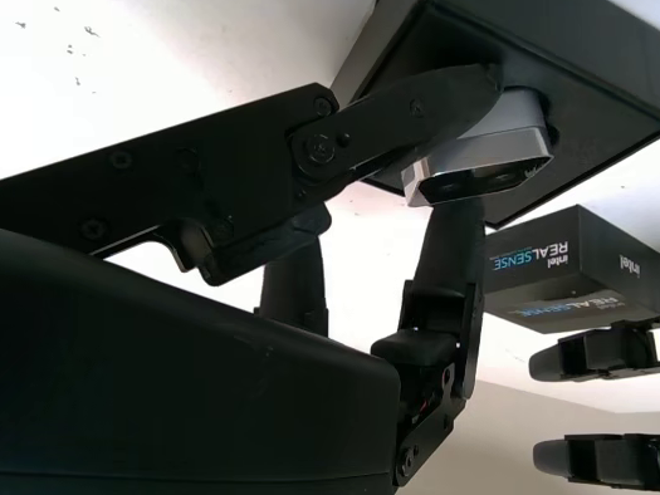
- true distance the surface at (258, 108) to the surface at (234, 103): 15.6 centimeters
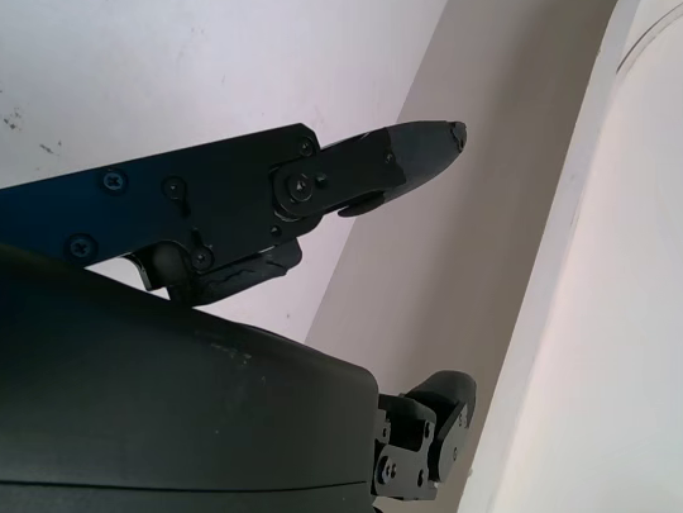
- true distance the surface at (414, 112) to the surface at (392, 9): 17.5 centimeters
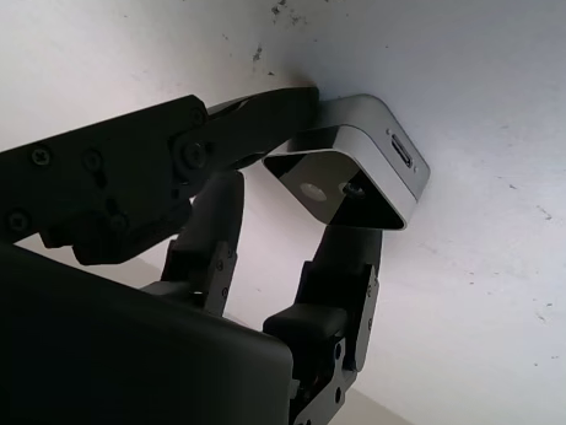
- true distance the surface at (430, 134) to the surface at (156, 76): 11.7 centimeters
